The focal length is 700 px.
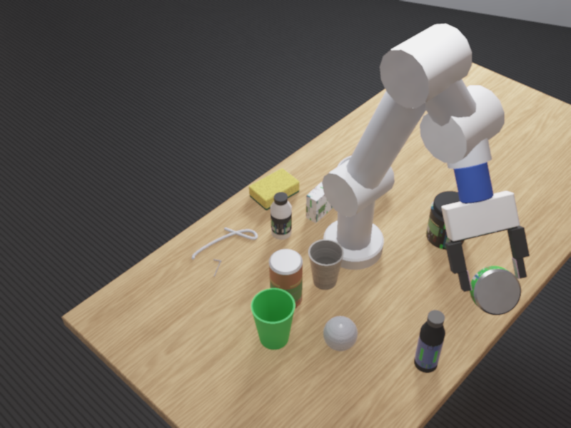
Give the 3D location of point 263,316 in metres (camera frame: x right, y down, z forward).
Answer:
(-0.043, 0.201, 1.380)

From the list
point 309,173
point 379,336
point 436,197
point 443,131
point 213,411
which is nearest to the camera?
point 443,131

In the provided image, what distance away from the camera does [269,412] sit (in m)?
1.276

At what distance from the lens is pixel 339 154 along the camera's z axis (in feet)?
5.863

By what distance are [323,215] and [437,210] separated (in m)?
0.273

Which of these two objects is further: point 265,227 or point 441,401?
point 265,227

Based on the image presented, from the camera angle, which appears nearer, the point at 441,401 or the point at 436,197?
the point at 441,401

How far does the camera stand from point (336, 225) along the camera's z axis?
156.1 cm

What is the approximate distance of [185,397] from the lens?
1299mm

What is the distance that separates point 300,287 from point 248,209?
31.2 cm

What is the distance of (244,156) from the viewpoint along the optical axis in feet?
9.603

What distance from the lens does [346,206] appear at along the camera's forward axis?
4.575ft

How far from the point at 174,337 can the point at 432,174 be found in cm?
75.2

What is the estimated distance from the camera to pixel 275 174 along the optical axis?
1.686 m

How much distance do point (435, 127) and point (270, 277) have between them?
43.9 centimetres

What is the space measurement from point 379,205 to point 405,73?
60.0cm

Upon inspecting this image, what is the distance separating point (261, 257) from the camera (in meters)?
1.543

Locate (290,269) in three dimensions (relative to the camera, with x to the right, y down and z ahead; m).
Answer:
(0.009, 0.108, 1.356)

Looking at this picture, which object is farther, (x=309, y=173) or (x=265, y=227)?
(x=309, y=173)

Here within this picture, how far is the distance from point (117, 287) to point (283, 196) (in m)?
0.403

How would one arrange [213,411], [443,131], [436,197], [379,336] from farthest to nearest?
[436,197]
[379,336]
[213,411]
[443,131]

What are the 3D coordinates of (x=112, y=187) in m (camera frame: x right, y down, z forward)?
(-0.690, -0.107, 2.803)

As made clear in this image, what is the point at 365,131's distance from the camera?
1277 mm
